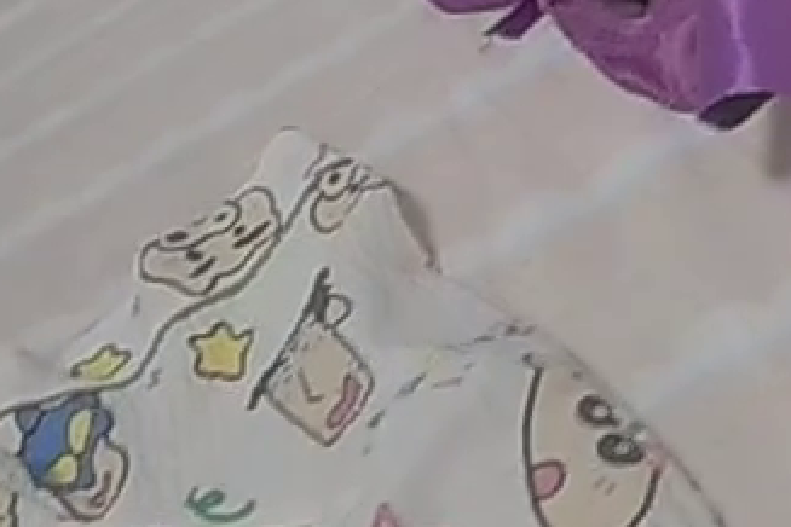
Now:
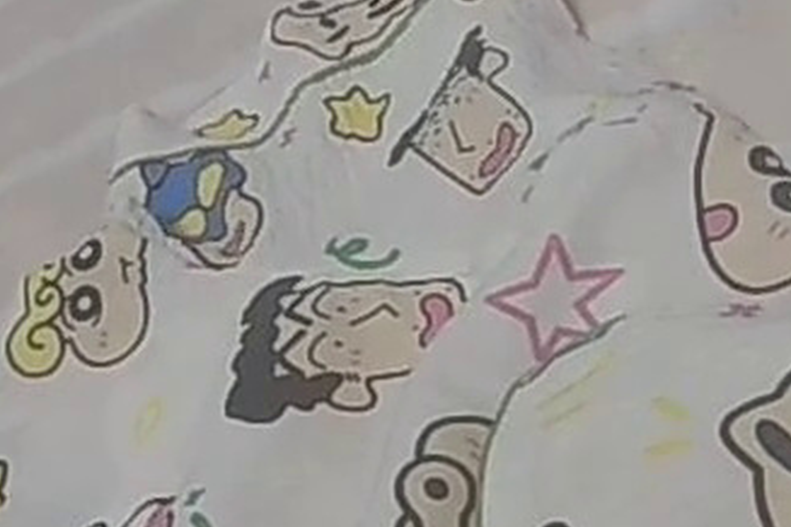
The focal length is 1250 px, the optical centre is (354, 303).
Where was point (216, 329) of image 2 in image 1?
out of view
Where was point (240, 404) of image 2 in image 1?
out of view
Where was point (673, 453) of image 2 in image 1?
out of view
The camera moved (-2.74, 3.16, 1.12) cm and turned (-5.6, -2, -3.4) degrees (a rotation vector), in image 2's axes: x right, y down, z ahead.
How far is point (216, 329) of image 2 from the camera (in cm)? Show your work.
Match in image 1: out of view, so can't triangulate
Depth by eye ≈ 32.0 cm
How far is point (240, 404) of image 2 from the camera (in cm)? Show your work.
Match in image 1: out of view, so can't triangulate
Depth by eye ≈ 29.6 cm
